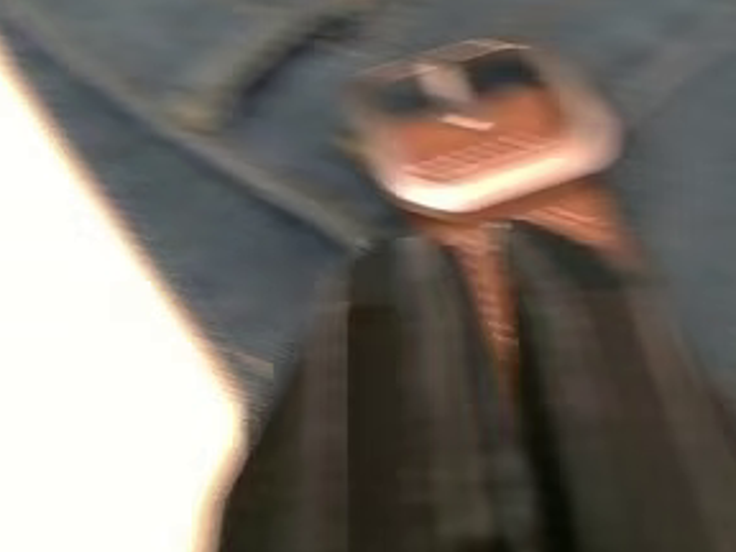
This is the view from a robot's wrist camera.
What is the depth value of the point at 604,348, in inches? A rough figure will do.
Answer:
3 inches
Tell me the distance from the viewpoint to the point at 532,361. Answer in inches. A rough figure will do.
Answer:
3 inches
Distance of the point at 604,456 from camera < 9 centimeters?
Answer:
yes
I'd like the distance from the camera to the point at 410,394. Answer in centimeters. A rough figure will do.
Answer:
7 centimeters
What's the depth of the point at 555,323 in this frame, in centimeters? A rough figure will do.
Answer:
7 centimeters
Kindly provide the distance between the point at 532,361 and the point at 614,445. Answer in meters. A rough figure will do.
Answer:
0.01 meters
